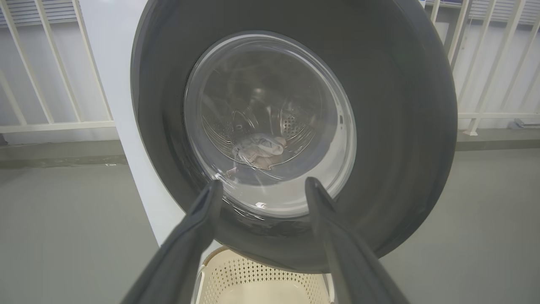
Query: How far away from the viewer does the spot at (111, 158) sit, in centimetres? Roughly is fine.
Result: 107 centimetres from the camera.
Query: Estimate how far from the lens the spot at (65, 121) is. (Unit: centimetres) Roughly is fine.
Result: Somewhere near 113 centimetres.
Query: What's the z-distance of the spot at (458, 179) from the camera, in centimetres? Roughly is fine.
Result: Somewhere near 101 centimetres.
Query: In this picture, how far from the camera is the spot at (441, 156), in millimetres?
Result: It's 198 millimetres away.
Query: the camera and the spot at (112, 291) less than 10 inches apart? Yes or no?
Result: No.
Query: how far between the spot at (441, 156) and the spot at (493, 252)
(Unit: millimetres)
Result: ~762 millimetres
